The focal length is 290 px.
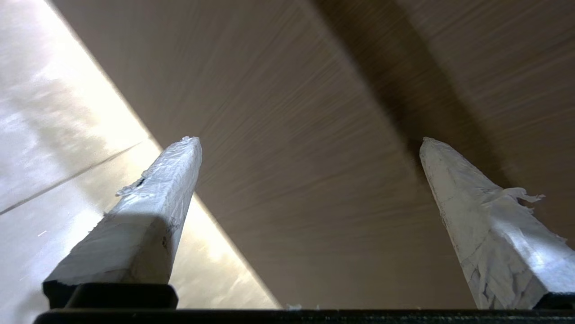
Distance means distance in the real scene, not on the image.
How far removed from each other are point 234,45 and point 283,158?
0.077 meters

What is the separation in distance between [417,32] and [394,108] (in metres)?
0.033

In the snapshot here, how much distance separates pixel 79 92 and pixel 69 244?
243 mm

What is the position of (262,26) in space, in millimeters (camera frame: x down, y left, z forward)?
(-71, 15, 150)

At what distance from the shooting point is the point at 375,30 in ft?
0.387

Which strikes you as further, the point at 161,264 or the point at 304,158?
the point at 304,158

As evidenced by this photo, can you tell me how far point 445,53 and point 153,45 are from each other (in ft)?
0.667

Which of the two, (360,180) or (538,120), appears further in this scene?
(360,180)

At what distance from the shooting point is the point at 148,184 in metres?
0.096

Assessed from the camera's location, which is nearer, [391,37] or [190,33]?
[391,37]

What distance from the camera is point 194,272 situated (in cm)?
48.8

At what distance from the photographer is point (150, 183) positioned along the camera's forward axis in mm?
97

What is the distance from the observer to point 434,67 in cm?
11.2

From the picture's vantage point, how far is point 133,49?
24.4cm

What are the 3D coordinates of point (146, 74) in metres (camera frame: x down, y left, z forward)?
(-0.078, 0.125, 0.252)

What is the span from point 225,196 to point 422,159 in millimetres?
201

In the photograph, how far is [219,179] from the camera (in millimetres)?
274

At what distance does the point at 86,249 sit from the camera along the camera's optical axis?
7.1 centimetres

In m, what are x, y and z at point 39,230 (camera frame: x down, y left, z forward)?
(0.092, 0.348, 0.400)

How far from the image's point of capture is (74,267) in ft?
0.219

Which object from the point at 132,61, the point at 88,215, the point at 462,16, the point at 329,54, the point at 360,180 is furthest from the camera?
the point at 88,215

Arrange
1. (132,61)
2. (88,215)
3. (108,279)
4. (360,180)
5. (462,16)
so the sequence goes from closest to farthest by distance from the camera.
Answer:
(108,279)
(462,16)
(360,180)
(132,61)
(88,215)

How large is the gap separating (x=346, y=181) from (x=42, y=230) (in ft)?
1.474
